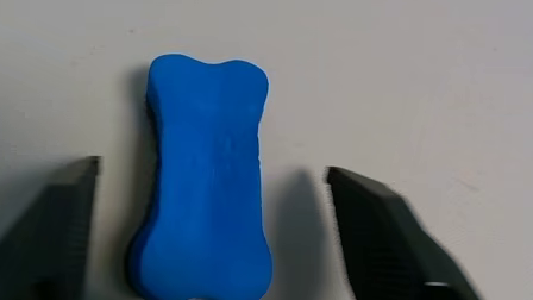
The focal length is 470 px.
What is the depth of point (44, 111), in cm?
13.9
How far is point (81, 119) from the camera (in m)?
0.14
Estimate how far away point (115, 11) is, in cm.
14.9
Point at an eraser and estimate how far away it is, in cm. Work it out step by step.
Location: (202, 181)
Edge pixels: (196, 299), (219, 63)
Apparent size = √((219 - 196)² + (299 - 63)²) = 237 px
Actual size ≈ 6.7 cm
Distance from the camera = focal length · actual size / apparent size = 470 · 6.7 / 237 = 13.3 cm
